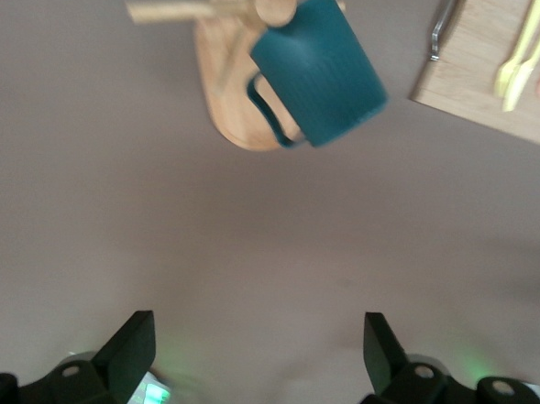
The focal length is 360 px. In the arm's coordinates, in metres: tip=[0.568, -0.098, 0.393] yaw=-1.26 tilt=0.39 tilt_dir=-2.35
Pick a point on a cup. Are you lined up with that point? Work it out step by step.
Cup: at (312, 60)
Where the gripper would land: (221, 131)
Error right in the picture ≈ 0.065 m
Error up in the picture ≈ 0.108 m
Picture right, in the arm's axes = (cos(yaw), sin(yaw)) = (cos(-1.26), sin(-1.26)) = (0.306, -0.952)
Picture up, in the arm's axes = (-sin(yaw), cos(yaw)) = (0.952, 0.306)
Move = error right * picture right + error up * picture up = 0.065 * (0.306, -0.952) + 0.108 * (0.952, 0.306) = (0.123, -0.029) m
Target = tip + move = (0.568, -0.098) + (0.123, -0.029) = (0.691, -0.127) m
Distance to move = sqrt(0.123^2 + (-0.029)^2) = 0.126 m
Lined up (within 0.02 m)? 0.126 >= 0.02, so no
